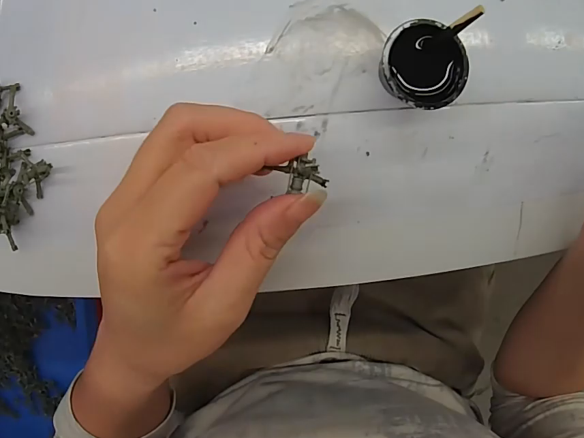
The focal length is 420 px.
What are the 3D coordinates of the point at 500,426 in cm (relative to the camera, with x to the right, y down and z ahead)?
(17.3, 18.1, 29.1)

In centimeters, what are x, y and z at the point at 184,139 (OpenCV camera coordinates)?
(-3.7, -2.7, 13.9)

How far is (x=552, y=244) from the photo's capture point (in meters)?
0.21

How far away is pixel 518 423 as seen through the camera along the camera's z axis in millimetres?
270

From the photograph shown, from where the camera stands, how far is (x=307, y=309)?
0.38m

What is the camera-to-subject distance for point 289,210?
14.8 cm

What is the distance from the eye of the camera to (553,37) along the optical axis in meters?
0.18

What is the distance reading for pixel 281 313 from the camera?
38.6 centimetres

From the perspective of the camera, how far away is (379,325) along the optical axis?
37.1 centimetres

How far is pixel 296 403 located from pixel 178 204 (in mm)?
192

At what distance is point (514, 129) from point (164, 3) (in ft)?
0.64

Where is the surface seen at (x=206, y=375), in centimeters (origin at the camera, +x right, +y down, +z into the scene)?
(-7.7, 14.4, 35.7)

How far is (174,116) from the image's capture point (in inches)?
5.45

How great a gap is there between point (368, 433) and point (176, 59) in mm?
228

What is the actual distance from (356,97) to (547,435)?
273mm

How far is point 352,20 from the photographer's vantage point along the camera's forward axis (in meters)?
0.18
